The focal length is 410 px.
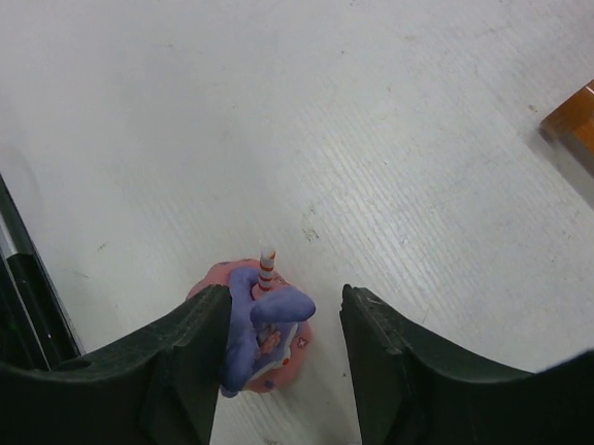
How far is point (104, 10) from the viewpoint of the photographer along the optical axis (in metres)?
0.25

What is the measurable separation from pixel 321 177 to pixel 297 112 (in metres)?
0.04

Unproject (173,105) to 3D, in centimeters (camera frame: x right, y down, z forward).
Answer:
(-7.1, -6.7, 23.2)

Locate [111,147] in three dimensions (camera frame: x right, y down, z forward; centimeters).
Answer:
(-10.7, -4.3, 23.2)

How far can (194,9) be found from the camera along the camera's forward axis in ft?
0.79

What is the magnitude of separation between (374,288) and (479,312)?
0.164ft

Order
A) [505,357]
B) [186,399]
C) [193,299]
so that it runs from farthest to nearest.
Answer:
[505,357]
[193,299]
[186,399]

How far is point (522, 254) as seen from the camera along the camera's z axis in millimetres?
197

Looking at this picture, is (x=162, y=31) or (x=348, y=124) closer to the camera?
(x=348, y=124)

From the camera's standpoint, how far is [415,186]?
0.684ft

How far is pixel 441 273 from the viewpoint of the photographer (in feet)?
0.66

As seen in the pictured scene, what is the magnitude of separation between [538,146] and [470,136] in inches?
1.30

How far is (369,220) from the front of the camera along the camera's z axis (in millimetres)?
208

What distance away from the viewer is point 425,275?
200mm

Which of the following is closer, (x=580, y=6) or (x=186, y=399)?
(x=186, y=399)

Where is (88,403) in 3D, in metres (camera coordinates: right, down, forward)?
(-0.025, 0.021, 0.047)

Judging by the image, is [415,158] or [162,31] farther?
[162,31]

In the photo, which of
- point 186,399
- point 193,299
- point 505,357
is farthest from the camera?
point 505,357

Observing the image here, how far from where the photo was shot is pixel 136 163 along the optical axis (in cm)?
22.9

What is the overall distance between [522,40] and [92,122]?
24.3cm

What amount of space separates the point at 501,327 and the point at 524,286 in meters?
0.02

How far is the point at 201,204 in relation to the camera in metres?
0.22

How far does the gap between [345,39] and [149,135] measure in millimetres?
124
